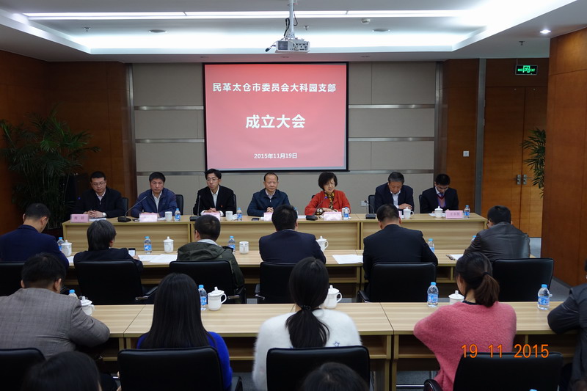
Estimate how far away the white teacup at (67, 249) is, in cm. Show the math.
Endpoints: (67, 240), (67, 257)
Physical span ≈ 15.0 cm
Apparent span = 257 - 240 = 17 px
Focal length ≈ 590 px
Distance = focal length × physical span / apparent span = 590 × 15.0 / 17 = 520.6 cm
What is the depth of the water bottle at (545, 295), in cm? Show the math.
Endpoints: (544, 284), (544, 310)
Physical span ≈ 15.6 cm
Apparent span = 310 - 284 = 26 px
Distance = focal length × physical span / apparent span = 590 × 15.6 / 26 = 354.0 cm
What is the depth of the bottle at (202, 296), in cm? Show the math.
Endpoints: (201, 284), (205, 310)
Physical span ≈ 15.3 cm
Apparent span = √((205 - 201)² + (310 - 284)²) = 26 px
Distance = focal length × physical span / apparent span = 590 × 15.3 / 26 = 347.2 cm
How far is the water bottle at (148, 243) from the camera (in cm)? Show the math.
Endpoints: (147, 236), (148, 254)
Physical span ≈ 15.5 cm
Apparent span = √((148 - 147)² + (254 - 236)²) = 18 px
Distance = focal length × physical span / apparent span = 590 × 15.5 / 18 = 508.1 cm
